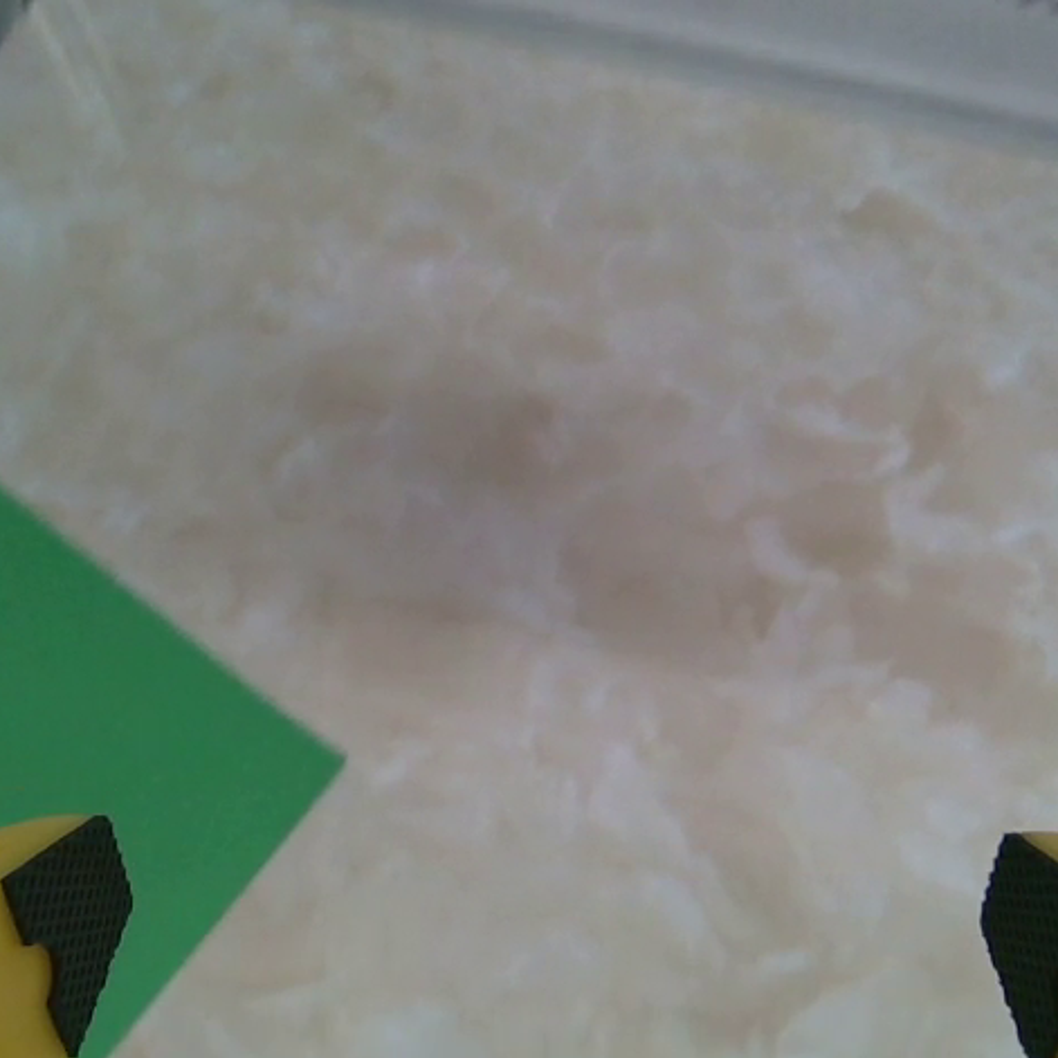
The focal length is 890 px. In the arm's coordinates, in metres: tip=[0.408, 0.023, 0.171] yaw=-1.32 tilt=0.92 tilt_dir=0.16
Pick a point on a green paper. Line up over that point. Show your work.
Green paper: at (16, 690)
Where the gripper would land: (483, 937)
Error right in the image ~ -0.136 m
Error up in the image ~ 0.062 m
Image right, in the arm's axes = (cos(yaw), sin(yaw)) = (cos(-1.32), sin(-1.32)) = (0.248, -0.969)
Image up, in the arm's axes = (-sin(yaw), cos(yaw)) = (0.969, 0.248)
Move = error right * image right + error up * image up = -0.136 * (0.248, -0.969) + 0.062 * (0.969, 0.248) = (0.026, 0.147) m
Goal = tip + move = (0.408, 0.023) + (0.026, 0.147) = (0.434, 0.170) m
Distance to move = sqrt(0.026**2 + 0.147**2) = 0.149 m
Lined up already (within 0.02 m)? 0.149 >= 0.02, so no
